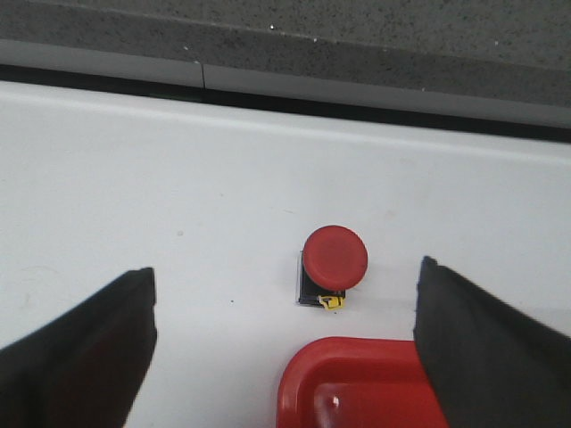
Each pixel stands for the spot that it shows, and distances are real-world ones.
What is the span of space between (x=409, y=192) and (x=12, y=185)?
0.306m

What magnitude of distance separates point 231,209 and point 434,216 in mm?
164

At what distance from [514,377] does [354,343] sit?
0.213 metres

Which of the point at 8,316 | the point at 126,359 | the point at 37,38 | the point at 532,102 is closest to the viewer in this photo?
the point at 126,359

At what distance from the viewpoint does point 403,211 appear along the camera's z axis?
1.160ft

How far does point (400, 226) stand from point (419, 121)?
0.344 ft

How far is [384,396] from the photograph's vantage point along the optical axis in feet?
0.957

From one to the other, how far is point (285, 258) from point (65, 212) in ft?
0.539

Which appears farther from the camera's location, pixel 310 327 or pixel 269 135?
pixel 269 135

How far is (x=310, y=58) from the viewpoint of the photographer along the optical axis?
308 millimetres

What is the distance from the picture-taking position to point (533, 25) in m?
0.318

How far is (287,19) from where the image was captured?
0.973 ft

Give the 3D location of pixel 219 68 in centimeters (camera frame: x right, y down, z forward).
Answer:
(-5.1, -9.6, 33.5)

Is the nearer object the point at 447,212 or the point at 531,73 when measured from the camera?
the point at 531,73

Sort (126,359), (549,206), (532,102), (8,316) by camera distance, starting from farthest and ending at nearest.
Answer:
(549,206) > (532,102) > (8,316) > (126,359)

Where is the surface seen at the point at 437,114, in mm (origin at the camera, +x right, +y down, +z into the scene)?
(134, -71, 390)

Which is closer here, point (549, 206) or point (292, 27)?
point (292, 27)

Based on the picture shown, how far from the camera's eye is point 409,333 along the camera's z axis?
1.029 feet

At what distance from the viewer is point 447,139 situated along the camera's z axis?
387 mm

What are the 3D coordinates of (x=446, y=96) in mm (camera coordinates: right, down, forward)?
(129, -79, 355)

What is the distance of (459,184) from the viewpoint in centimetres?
36.9

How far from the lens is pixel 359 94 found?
1.190ft

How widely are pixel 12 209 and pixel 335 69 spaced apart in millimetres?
255
